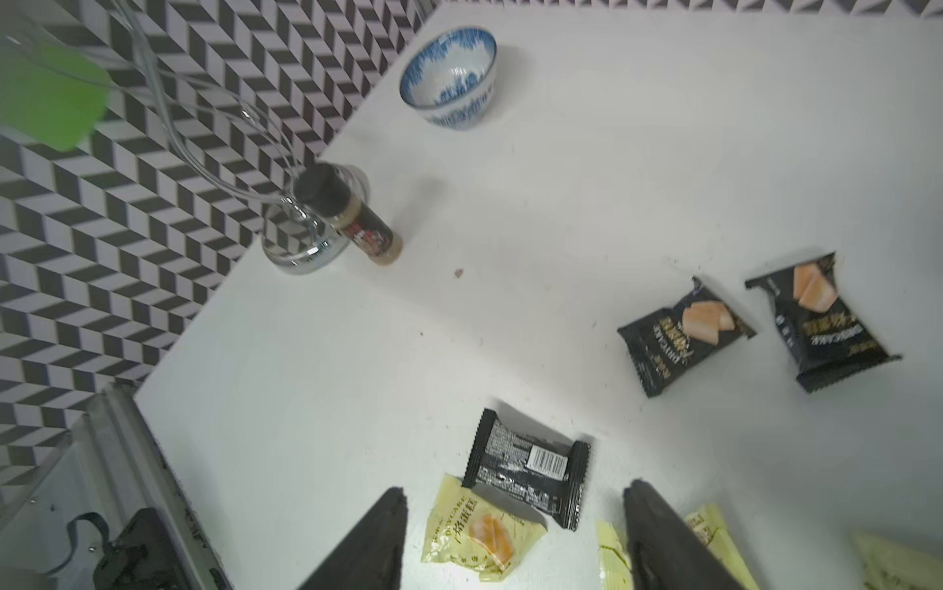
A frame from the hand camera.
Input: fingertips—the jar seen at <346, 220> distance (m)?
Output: Approximately 0.30 metres.
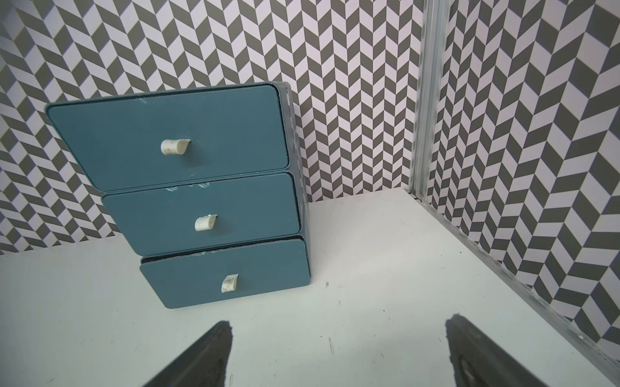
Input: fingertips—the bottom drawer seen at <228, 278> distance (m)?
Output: Approximately 0.20 metres.
